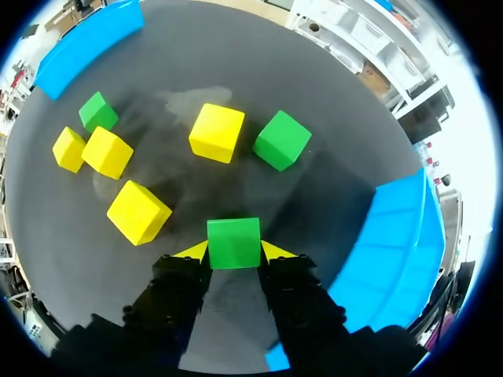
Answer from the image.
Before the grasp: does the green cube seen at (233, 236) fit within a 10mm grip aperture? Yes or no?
No

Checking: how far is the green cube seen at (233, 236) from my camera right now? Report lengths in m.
0.087m

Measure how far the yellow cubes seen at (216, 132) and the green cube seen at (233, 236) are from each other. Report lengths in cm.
6.2cm

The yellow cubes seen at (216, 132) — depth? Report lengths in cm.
9.8cm

